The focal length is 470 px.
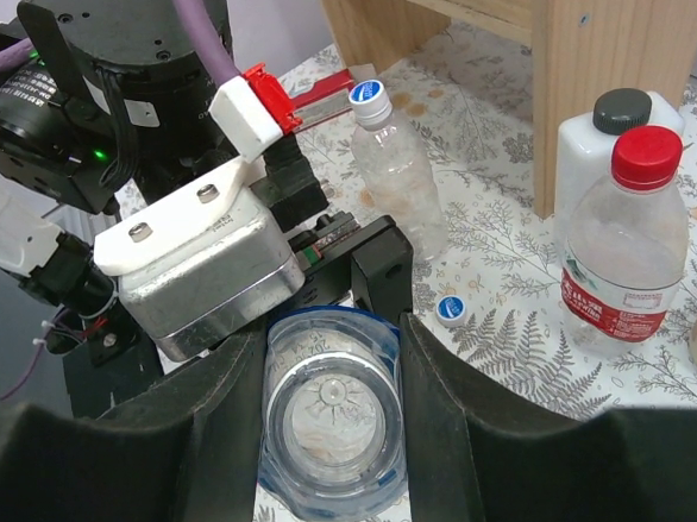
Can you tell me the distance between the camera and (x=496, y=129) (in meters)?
0.60

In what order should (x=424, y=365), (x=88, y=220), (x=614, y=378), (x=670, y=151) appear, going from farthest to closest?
(x=88, y=220), (x=614, y=378), (x=670, y=151), (x=424, y=365)

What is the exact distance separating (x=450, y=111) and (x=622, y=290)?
403 mm

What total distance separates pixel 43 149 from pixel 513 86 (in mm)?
593

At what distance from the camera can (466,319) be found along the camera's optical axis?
47.0 centimetres

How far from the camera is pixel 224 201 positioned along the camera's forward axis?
119mm

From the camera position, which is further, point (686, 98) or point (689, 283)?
point (686, 98)

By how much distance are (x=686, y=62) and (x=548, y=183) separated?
0.562 ft

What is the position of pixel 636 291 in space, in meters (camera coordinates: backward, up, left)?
(-0.311, -0.021, -0.192)

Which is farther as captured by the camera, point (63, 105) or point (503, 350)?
point (503, 350)

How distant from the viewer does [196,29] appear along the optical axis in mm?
117

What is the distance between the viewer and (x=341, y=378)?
0.395ft

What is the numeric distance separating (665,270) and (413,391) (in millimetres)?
276

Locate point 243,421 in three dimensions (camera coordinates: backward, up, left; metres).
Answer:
(-0.067, -0.023, 0.015)

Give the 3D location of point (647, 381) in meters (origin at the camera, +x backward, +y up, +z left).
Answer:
(-0.388, -0.100, -0.249)

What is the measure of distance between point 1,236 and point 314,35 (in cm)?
63.9

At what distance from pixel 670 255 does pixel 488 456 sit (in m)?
0.30

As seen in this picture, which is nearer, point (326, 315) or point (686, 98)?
point (326, 315)

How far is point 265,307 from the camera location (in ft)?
0.40

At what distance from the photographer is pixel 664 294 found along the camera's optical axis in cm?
30.7

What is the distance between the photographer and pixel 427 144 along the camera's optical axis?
0.62m

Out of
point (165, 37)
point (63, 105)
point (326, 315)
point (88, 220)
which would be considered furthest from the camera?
point (88, 220)

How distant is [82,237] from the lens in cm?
76.6
